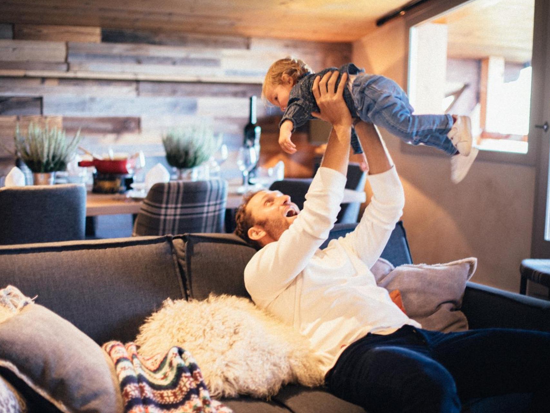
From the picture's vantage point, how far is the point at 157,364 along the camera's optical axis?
64.5 inches

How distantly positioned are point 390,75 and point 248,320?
4.09m

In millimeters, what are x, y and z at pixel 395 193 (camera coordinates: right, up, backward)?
(408, 45, -1922)

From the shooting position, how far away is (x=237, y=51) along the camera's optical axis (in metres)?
5.65

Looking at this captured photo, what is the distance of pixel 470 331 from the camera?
1.77 meters

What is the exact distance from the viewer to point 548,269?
9.44 feet

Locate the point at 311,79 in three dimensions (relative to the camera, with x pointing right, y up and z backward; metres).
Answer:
(0.13, 0.45, -2.04)

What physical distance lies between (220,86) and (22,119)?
6.01ft

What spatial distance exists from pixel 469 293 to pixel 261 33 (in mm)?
4121

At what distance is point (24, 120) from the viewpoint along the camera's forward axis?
16.6ft

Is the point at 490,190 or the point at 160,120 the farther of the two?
the point at 160,120

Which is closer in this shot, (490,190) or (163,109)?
(490,190)

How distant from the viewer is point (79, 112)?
5.24m

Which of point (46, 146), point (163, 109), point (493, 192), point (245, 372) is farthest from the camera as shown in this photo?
point (163, 109)

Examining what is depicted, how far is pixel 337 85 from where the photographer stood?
191cm

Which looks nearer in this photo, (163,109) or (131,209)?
(131,209)

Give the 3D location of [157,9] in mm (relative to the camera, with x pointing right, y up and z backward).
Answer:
(-962, 1607, -4698)

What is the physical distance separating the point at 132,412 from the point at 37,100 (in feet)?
14.3

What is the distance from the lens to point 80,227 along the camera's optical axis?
112 inches

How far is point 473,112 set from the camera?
444 cm

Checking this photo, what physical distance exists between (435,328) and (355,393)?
543 millimetres

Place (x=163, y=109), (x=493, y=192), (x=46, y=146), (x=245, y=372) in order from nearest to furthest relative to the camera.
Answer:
1. (x=245, y=372)
2. (x=46, y=146)
3. (x=493, y=192)
4. (x=163, y=109)

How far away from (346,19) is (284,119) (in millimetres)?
3392
